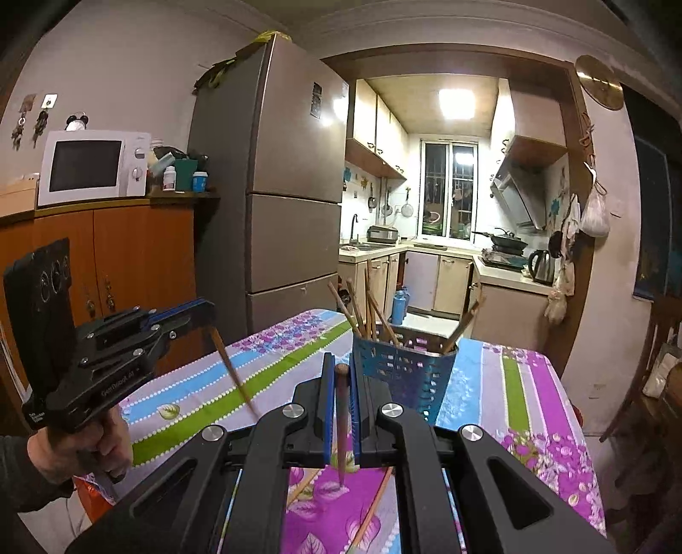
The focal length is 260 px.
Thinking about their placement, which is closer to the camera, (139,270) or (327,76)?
(139,270)

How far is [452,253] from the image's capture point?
274.3cm

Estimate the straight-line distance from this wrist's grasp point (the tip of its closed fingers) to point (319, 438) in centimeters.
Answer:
5.9

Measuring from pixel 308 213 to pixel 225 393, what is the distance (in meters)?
0.817

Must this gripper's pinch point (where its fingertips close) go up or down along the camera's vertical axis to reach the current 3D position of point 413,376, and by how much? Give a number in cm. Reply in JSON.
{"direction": "down", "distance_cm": 7.8}

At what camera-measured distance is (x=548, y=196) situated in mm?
1439

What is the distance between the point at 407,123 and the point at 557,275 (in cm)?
249.2

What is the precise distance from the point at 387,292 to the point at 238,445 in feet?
8.003

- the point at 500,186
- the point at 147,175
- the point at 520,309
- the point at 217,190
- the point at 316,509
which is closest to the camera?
the point at 316,509

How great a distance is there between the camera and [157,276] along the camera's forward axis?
2.503 feet

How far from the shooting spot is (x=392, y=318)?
2754mm

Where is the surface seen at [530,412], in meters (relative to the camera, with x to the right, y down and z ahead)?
(0.349, 0.224, 0.347)

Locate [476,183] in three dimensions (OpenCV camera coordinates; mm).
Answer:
(1778, -1394, 2876)

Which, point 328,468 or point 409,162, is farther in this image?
point 409,162

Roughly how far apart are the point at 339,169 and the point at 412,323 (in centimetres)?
202.1

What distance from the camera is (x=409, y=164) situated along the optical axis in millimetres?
3120

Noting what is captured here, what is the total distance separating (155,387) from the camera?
0.379 meters

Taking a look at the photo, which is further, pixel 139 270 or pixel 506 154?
pixel 506 154

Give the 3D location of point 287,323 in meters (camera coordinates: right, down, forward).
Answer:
(-0.154, 0.097, 0.759)

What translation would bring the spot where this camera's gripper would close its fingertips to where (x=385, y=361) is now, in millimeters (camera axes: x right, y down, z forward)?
(60, 58, 210)

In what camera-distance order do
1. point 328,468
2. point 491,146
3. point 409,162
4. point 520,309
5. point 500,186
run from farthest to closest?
point 409,162 → point 491,146 → point 500,186 → point 520,309 → point 328,468

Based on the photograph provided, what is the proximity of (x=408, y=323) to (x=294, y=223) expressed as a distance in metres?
2.096

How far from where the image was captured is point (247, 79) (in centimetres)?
73.5

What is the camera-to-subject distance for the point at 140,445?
241mm

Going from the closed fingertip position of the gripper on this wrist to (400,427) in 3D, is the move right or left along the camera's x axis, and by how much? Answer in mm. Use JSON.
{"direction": "right", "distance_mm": 18}

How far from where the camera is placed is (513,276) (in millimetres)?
1417

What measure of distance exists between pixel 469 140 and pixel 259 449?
12.190ft
